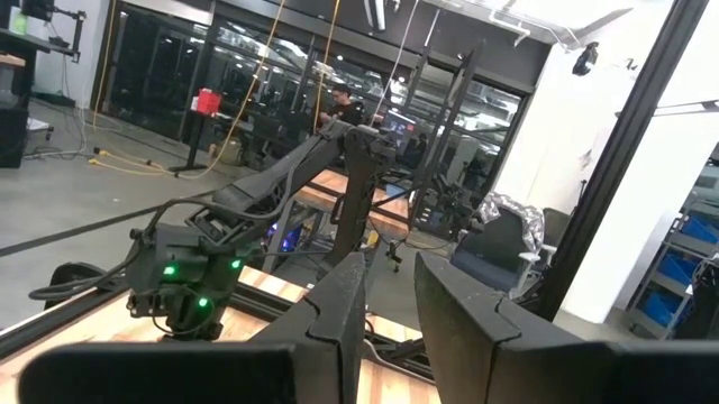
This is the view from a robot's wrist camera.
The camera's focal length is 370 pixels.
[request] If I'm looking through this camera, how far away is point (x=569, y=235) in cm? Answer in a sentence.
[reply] Relative to the camera, point (x=569, y=235) sits at a depth of 65 cm.
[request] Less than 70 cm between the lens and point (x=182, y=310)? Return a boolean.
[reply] True
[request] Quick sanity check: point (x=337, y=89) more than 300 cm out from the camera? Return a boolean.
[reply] True
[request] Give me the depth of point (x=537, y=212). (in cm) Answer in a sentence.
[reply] Point (x=537, y=212) is at a depth of 311 cm.
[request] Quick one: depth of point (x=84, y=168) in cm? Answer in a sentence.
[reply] Point (x=84, y=168) appears at a camera distance of 362 cm.
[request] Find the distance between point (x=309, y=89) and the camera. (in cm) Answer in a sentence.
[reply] Point (x=309, y=89) is at a depth of 471 cm.
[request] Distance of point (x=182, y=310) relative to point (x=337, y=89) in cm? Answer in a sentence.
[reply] As the crow flies, point (x=337, y=89) to point (x=182, y=310) is 452 cm.
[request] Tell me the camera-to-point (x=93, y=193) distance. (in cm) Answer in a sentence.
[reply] Relative to the camera, point (x=93, y=193) sits at a depth of 317 cm.
